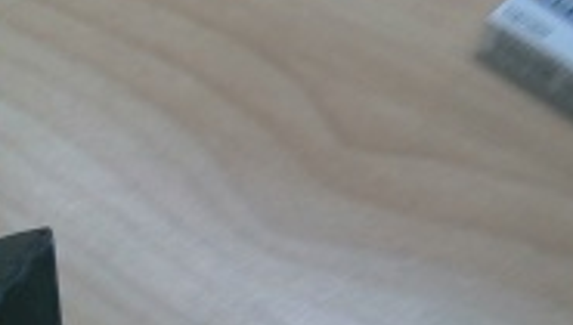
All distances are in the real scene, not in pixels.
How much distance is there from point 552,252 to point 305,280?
0.047m

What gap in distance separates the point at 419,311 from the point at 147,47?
86 mm

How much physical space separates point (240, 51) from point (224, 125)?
0.021 m

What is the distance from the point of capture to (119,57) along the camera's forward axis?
0.514 ft

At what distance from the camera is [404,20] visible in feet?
0.529

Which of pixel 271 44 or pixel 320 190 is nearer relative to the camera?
pixel 320 190

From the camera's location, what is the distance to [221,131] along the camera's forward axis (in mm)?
145

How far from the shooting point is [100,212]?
13.4 cm

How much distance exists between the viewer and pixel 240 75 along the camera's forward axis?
0.153m

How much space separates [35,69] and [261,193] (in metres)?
0.062

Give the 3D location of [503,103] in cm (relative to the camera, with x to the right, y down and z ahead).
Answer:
(4.6, -1.2, 14.8)

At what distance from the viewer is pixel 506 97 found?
14.9 cm

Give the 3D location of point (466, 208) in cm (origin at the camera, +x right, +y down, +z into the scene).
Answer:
(3.5, 0.9, 13.4)

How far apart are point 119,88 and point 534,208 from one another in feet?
0.300

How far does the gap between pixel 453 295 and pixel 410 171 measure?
2.8cm

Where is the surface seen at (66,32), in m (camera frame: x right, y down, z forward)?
(-0.052, -0.030, 0.161)

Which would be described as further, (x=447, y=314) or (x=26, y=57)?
(x=26, y=57)

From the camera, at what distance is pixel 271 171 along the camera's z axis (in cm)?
13.9

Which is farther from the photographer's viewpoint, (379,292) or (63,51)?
(63,51)

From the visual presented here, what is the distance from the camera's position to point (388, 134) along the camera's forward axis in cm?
14.4

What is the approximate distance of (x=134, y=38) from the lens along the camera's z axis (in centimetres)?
16.0
